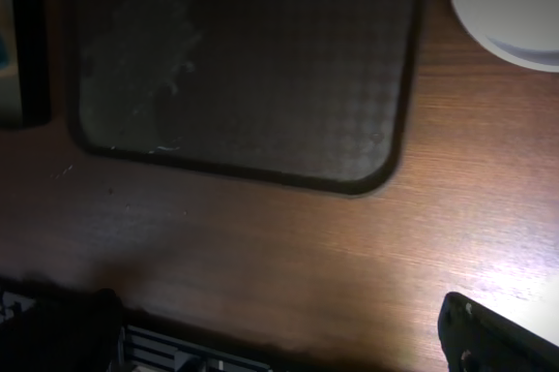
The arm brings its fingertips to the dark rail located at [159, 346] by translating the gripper 16 centimeters left, 31 centimeters down and 24 centimeters forward.
